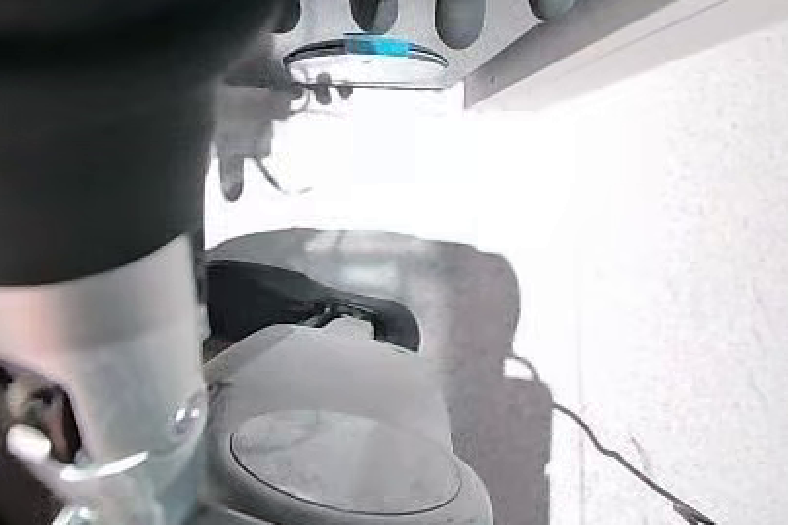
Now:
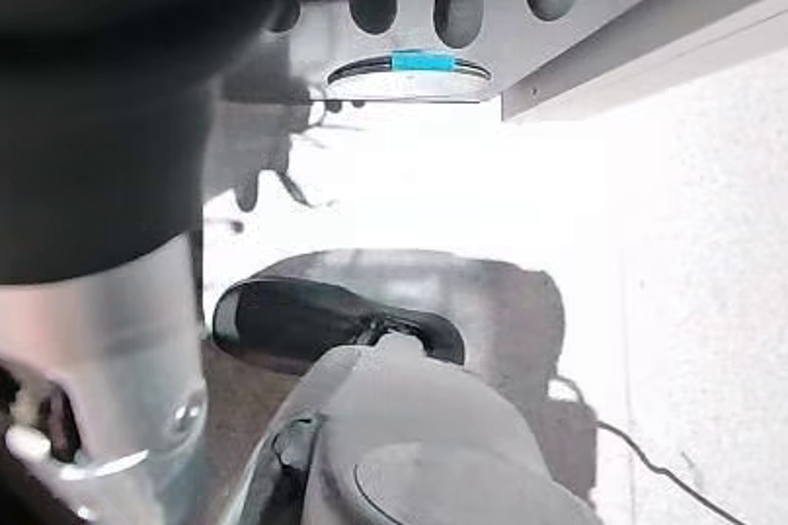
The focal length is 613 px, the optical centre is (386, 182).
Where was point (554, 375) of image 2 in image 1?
[510, 356]
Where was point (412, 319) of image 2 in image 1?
[368, 305]
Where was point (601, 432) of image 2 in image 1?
[556, 414]
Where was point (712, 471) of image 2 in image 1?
[660, 455]
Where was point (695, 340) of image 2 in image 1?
[648, 328]
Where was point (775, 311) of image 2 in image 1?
[726, 301]
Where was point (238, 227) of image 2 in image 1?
hidden
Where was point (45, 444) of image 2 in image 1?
on the gripper
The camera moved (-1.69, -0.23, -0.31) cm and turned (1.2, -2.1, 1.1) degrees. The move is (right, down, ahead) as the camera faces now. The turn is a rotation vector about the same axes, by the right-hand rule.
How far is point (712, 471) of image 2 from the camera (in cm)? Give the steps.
In image 1: (660, 455)
Lens distortion: small
With the camera's turn undone = (660, 455) rotated by (-1.2, 2.1, -1.1) degrees = (696, 470)
Shift in x = 696 - 712 = -16 px
Pixels from centre = 696 - 386 = 310 px
Depth = (focal length × move right - pixels from centre × move ahead) / shift = (613 × (-1.69) - 310 × (-0.31)) / (-16) = (-1035.97 - (-96.1)) / (-16) = -939.87 / (-16) = 58.7 cm
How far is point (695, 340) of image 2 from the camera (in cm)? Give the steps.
In image 1: (648, 328)
Lens distortion: small
With the camera's turn undone = (648, 328) rotated by (-1.2, 2.1, -1.1) degrees = (679, 339)
Shift in x = 679 - 695 = -16 px
Pixels from centre = 679 - 386 = 293 px
Depth = (focal length × move right - pixels from centre × move ahead) / shift = (613 × (-1.69) - 293 × (-0.31)) / (-16) = (-1035.97 - (-90.83)) / (-16) = -945.14 / (-16) = 59.1 cm
